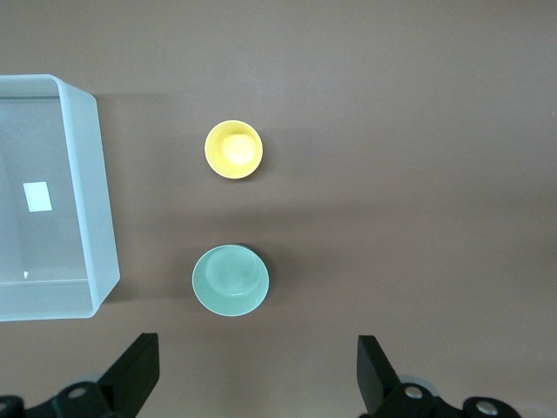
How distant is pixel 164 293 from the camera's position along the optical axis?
579 mm

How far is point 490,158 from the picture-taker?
54.9cm

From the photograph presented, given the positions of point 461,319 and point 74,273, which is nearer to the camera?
point 74,273

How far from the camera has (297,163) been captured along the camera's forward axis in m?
0.540

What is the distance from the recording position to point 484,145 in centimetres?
54.4

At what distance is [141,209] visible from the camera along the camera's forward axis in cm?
54.5

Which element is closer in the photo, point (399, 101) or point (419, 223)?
point (399, 101)

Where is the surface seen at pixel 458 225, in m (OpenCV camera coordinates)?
(0.302, 0.022, 0.572)

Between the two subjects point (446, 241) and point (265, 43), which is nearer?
point (265, 43)

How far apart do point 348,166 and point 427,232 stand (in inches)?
7.06

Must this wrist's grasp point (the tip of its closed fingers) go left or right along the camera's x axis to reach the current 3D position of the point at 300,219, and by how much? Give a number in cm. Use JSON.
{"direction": "right", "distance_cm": 4.3}

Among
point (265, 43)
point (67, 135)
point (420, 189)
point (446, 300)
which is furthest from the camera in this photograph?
point (446, 300)

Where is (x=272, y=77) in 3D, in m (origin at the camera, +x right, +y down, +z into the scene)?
(-0.013, -0.204, 0.510)

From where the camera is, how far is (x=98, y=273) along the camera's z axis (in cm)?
48.6

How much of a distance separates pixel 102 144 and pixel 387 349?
1.973ft

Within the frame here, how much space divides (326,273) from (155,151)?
0.344m

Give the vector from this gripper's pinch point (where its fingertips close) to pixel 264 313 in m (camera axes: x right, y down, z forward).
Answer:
(-0.020, 0.116, 0.430)

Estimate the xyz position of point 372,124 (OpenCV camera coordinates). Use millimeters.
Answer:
(143, -138, 530)

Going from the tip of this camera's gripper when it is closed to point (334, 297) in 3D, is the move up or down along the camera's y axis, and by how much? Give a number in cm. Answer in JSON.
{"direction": "down", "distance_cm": 8.6}

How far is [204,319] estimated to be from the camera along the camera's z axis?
0.592 m

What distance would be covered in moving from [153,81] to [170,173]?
0.459ft

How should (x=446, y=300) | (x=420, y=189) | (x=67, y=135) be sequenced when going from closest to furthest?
(x=67, y=135)
(x=420, y=189)
(x=446, y=300)

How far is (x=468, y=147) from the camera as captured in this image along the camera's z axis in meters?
0.544

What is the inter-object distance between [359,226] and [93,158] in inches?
16.73

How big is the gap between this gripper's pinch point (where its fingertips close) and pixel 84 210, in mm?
389

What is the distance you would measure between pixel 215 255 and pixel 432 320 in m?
0.407

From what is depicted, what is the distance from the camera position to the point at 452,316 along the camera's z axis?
609 mm
